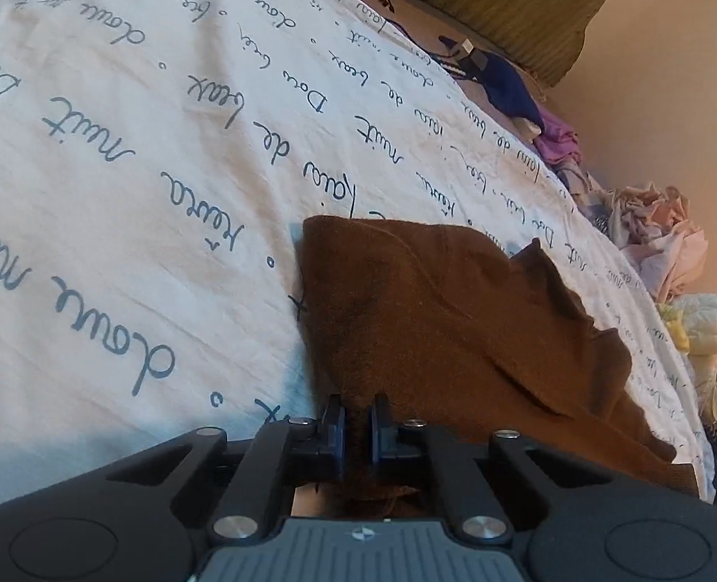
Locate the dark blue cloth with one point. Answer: (504, 84)
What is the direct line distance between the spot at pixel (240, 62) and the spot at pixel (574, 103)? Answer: around 211.3cm
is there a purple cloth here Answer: yes
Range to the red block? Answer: The camera can't see the red block from here.
